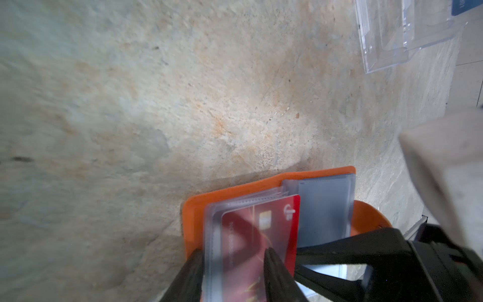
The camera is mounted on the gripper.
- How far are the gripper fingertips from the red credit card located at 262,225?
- 24 millimeters
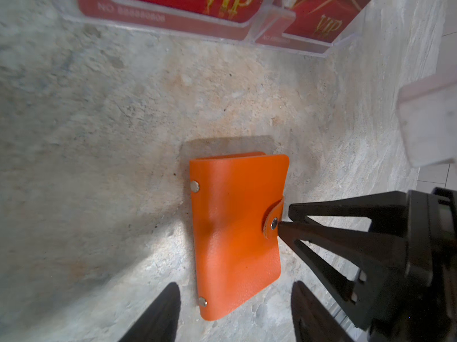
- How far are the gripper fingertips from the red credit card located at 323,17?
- 178 millimeters
